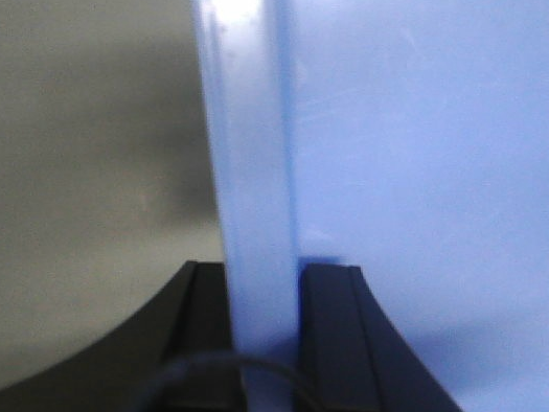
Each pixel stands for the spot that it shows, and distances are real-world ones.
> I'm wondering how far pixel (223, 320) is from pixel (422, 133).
Roughly 6.4 cm.
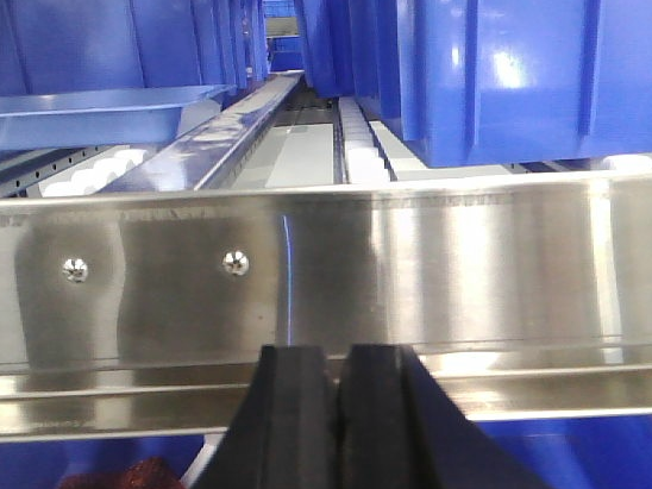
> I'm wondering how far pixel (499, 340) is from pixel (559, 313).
Roughly 2.5 cm.
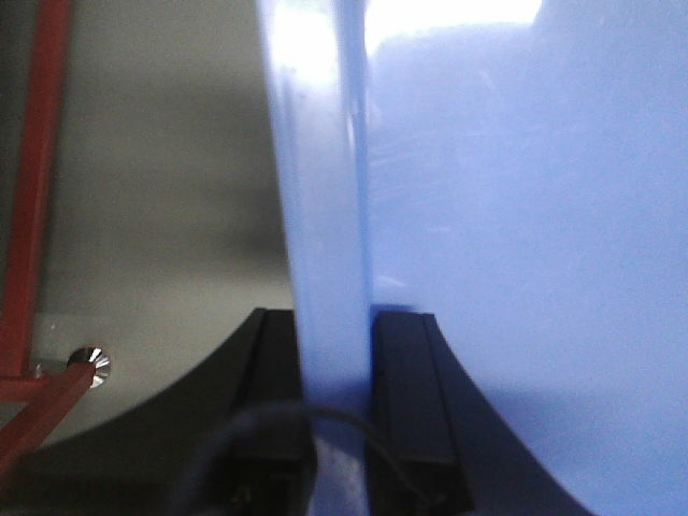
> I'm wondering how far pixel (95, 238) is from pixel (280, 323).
Roughly 92.9 cm.
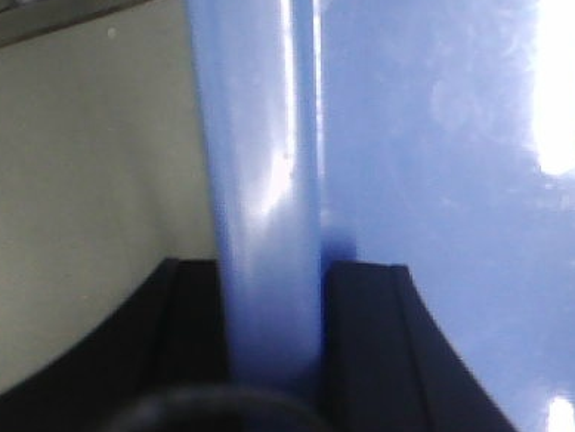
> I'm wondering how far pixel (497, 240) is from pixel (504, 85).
Roughly 3.1 cm.
